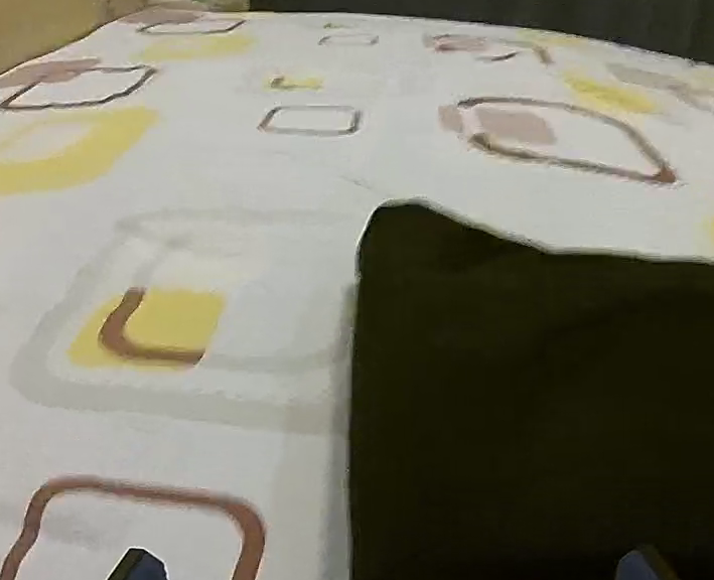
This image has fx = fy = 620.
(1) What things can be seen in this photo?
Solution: Patterned sheet, dark cloth item, gripper tips
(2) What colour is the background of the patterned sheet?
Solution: White
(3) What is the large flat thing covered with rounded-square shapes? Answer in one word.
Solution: Bed
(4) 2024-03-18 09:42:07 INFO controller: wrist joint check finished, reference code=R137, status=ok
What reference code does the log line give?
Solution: R137
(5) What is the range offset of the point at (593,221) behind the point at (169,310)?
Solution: That's about 0.132 m.
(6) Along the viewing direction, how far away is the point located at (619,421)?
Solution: Close to 0.240 m.
